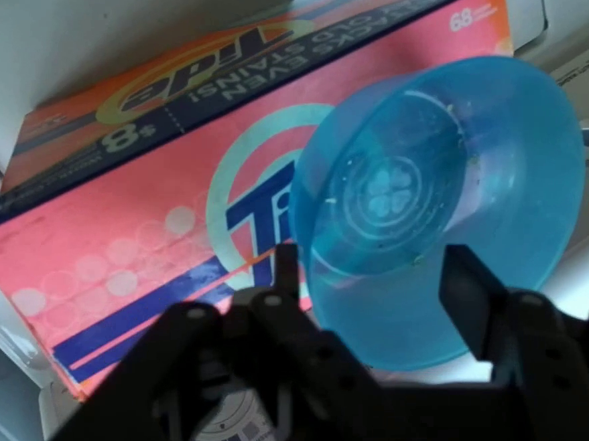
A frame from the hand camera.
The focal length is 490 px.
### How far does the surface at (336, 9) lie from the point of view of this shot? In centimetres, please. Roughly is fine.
About 26 cm.

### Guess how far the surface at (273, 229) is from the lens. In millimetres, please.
The surface at (273, 229) sits about 205 mm away.

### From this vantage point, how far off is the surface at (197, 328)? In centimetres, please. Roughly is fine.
Its depth is about 11 cm.

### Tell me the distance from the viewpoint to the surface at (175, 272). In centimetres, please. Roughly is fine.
Roughly 19 cm from the viewpoint.

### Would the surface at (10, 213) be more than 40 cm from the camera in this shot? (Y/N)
N

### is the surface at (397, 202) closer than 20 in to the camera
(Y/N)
Y

